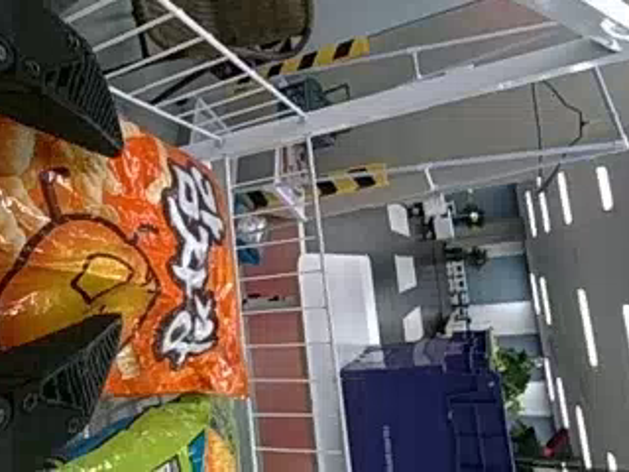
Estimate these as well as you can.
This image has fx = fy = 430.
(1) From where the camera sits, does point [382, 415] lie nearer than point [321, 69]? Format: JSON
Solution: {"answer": true}
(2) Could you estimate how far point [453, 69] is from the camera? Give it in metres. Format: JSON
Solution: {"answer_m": 1.89}
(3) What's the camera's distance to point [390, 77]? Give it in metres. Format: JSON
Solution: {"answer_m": 1.94}
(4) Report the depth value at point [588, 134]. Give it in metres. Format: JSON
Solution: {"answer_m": 1.73}
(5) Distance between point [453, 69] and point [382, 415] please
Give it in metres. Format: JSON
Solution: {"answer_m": 1.54}
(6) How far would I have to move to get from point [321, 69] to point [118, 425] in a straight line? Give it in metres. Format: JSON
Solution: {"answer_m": 2.02}
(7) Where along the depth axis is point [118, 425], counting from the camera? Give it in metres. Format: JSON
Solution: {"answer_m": 0.21}
